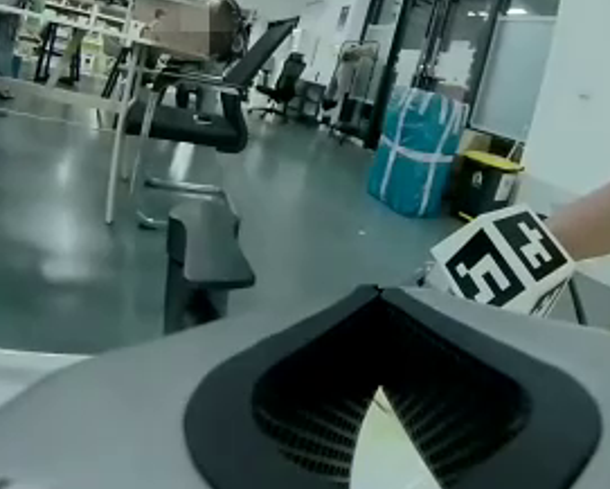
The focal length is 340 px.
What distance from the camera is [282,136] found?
4184mm

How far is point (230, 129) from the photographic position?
1.42 metres

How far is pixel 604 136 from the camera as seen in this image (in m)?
1.73

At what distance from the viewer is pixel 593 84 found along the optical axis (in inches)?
67.17

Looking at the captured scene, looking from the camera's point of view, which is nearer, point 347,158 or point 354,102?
point 347,158

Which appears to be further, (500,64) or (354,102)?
(354,102)

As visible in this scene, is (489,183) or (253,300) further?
(489,183)

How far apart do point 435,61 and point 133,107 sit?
351.6 centimetres

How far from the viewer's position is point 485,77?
2.92 metres

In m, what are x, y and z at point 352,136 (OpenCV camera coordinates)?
(0.696, -1.630, 5.008)

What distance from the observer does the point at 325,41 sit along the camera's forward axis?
16.988 feet

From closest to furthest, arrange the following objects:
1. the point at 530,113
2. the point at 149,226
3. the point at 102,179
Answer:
1. the point at 149,226
2. the point at 102,179
3. the point at 530,113

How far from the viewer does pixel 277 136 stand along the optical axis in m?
4.10

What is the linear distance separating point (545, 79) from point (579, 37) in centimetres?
44.7

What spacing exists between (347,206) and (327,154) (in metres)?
1.61

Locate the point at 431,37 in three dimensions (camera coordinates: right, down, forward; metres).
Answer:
(1.488, -2.464, 3.377)

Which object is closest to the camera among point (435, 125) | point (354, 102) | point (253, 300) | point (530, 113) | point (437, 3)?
point (253, 300)

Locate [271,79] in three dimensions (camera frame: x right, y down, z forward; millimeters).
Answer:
(-676, -2757, 5442)

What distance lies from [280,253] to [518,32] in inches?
123.13

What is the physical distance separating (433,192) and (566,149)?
1.10 meters

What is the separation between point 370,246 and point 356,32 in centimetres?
436.9

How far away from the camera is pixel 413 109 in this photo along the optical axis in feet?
6.98

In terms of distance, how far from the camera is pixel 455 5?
3.08 m
